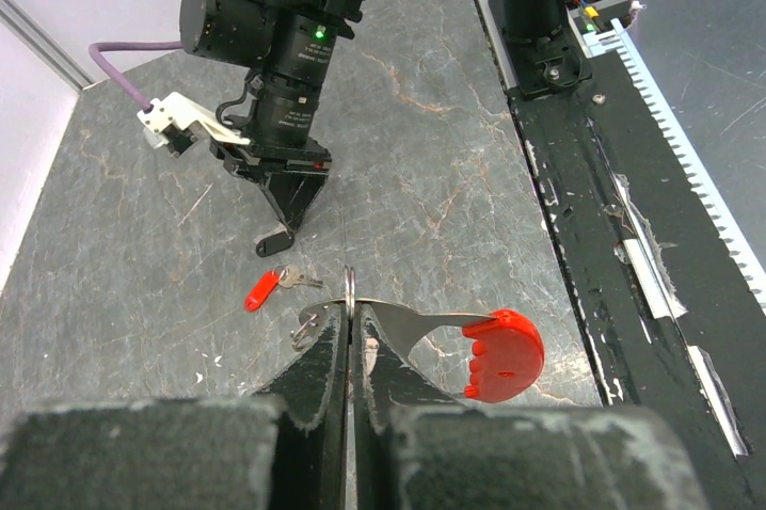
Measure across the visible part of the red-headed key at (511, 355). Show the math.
True size: about 2.5 cm
Edges: (475, 357), (543, 354)
Apparent size = sqrt((543 - 475)^2 + (357 - 354)^2) = 68 px
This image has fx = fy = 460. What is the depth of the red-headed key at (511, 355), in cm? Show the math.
Distance = focal length * true size / apparent size = 460 * 2.5 / 68 = 16.9 cm
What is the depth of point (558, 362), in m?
0.35
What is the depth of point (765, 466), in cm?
27.9
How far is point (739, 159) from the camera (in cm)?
37.4
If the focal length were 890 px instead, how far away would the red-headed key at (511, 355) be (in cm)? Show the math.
Distance = focal length * true size / apparent size = 890 * 2.5 / 68 = 32.7 cm
